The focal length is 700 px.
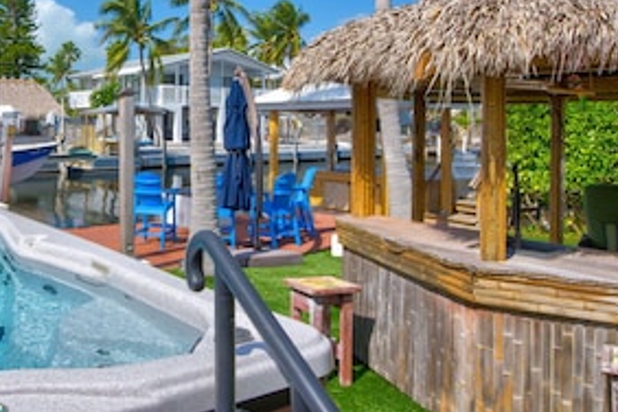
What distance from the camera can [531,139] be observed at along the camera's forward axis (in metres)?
15.0

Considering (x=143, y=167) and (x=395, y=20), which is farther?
(x=143, y=167)

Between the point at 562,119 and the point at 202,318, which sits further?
the point at 562,119

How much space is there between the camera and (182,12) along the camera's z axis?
1625 inches

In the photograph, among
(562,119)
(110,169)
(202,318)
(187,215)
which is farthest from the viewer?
(110,169)

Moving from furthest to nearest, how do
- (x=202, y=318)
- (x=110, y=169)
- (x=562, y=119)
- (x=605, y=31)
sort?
(x=110, y=169) > (x=562, y=119) > (x=605, y=31) > (x=202, y=318)

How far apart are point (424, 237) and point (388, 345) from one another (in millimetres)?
916

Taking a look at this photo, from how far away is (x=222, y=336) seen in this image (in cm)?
196

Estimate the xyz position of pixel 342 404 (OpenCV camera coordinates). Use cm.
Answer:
(21, 145, 548)

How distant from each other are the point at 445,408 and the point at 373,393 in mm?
639

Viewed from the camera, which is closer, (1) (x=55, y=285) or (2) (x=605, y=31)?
(2) (x=605, y=31)

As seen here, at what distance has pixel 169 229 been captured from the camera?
11.4 meters

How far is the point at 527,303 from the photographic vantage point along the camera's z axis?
16.0 ft

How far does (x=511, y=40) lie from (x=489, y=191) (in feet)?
3.41

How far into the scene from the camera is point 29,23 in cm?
3793

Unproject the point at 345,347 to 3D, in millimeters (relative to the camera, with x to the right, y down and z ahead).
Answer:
(252, 1133, 5984)

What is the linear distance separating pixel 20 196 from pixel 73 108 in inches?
1082

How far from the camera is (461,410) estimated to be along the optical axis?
517cm

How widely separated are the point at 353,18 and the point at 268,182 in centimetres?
1330

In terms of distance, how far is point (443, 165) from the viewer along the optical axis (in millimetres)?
10316

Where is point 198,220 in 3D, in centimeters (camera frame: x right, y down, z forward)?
(-138, 18, 859)

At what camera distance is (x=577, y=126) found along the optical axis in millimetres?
14375

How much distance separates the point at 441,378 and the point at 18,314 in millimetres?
3553
